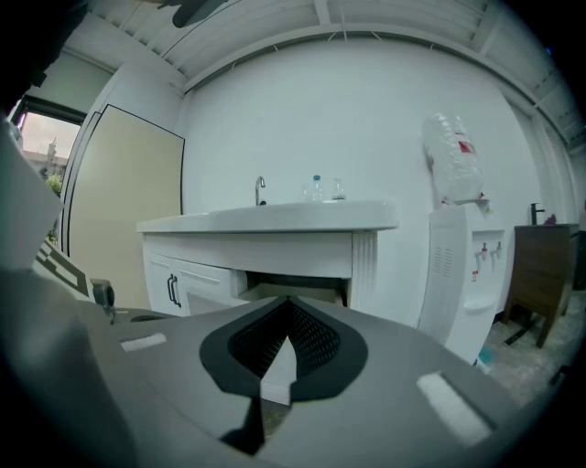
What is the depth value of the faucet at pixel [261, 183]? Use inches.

29.8

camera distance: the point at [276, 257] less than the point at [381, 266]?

yes

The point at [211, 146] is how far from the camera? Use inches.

38.0

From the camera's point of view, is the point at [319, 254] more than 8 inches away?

yes

